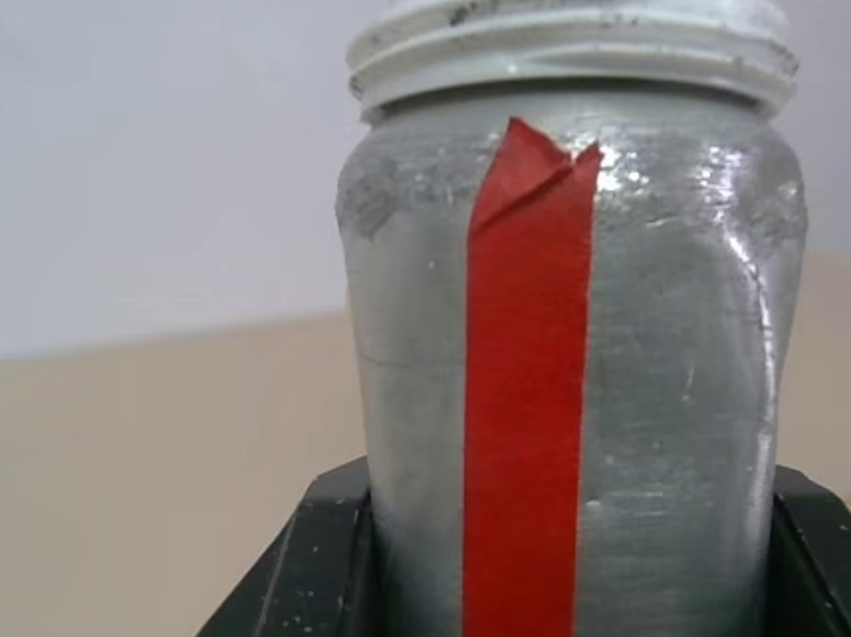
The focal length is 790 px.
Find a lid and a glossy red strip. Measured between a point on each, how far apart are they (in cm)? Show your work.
Lid: at (655, 26), depth ≈ 5.9 cm
Glossy red strip: at (536, 203), depth ≈ 5.9 cm
Difference in the image plane ≈ 1.7 cm
Depth difference = 5.9 - 5.9 = 0.0 cm
Total distance = √(difference in the image plane² + depth difference²) = √(1.7² + 0.0²) = 1.7 cm
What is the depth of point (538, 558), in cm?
6.3
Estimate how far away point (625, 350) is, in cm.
6.0
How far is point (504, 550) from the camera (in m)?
0.063
